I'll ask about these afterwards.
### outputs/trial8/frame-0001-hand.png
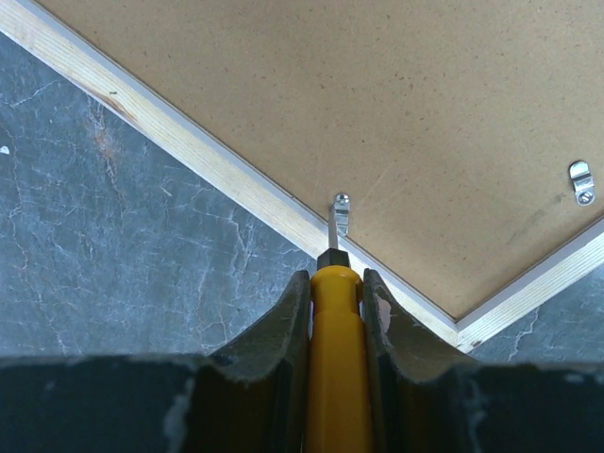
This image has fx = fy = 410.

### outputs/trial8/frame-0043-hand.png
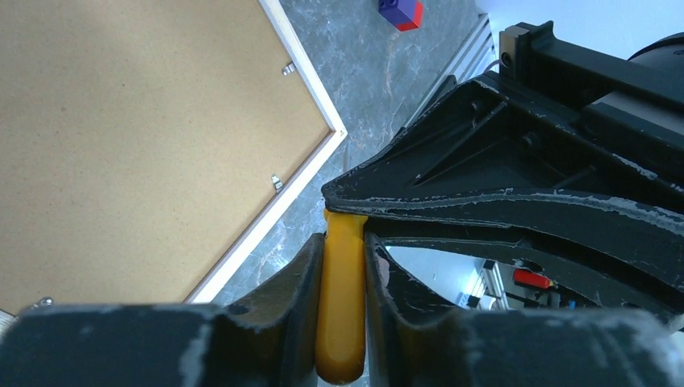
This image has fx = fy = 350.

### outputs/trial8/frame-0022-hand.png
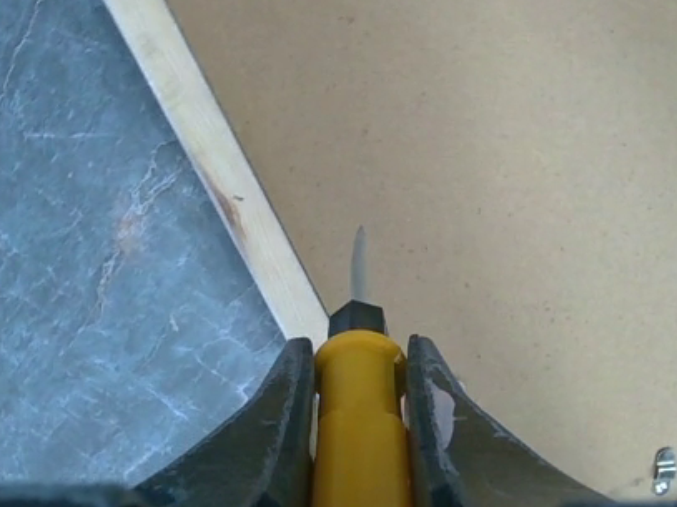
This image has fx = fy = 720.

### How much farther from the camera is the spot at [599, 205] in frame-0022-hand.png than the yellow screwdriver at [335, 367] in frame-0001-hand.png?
16.2 centimetres

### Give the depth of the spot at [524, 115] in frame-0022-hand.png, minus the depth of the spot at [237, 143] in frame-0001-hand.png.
5.2 centimetres

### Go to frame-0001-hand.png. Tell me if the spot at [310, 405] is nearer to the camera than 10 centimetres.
yes

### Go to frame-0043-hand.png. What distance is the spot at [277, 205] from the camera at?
36.5 centimetres

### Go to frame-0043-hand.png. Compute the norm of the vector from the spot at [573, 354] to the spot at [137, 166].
31.0 centimetres

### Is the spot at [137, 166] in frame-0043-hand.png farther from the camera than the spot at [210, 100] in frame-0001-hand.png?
yes

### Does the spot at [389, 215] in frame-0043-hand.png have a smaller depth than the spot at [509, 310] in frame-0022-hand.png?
yes

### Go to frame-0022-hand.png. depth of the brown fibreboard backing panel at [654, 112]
24.5 centimetres

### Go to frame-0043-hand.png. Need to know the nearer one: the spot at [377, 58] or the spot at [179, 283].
the spot at [179, 283]

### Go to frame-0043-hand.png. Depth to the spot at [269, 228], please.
36.1 centimetres

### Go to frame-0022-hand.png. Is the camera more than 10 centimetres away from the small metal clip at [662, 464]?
yes

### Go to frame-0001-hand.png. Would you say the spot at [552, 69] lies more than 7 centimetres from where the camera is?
yes

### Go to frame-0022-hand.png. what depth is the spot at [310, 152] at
24.1 centimetres

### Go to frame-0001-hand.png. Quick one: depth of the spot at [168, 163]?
21.4 centimetres

